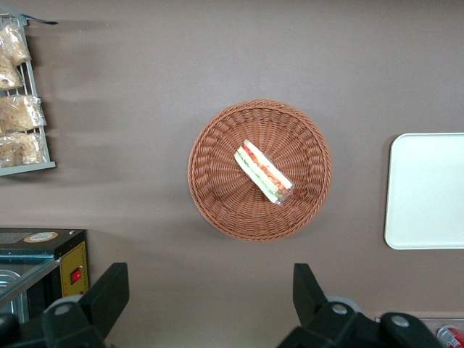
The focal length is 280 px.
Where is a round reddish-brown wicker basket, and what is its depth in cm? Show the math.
Position in the image: (217, 189)
Endpoints: (188, 170), (331, 170)
Size in the image = 331 − 188 = 143 px
Actual size ≈ 29.2 cm
Depth = focal length × actual size / size in the image = 280 × 29.2 / 143 = 57.2 cm
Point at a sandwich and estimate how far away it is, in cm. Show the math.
Position in the image: (262, 172)
Endpoints: (253, 181), (272, 162)
Size in the image = √((272 − 253)² + (181 − 162)²) = 27 px
Actual size ≈ 5.2 cm
Depth = focal length × actual size / size in the image = 280 × 5.2 / 27 = 53.9 cm
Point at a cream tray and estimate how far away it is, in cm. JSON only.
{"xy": [428, 191], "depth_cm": 62.9}
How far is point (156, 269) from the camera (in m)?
0.667
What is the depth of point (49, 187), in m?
0.642
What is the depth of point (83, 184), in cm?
64.0
